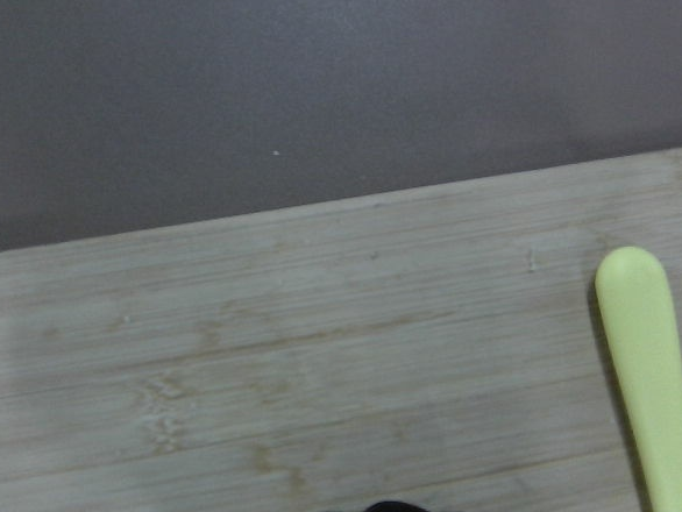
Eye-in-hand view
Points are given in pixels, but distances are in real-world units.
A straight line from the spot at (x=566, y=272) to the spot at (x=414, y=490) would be 83 mm long.
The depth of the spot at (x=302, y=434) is 163 mm.
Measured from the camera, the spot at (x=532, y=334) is 169 mm away.
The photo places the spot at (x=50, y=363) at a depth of 160 mm.
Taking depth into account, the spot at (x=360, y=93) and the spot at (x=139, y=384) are 113 mm apart.
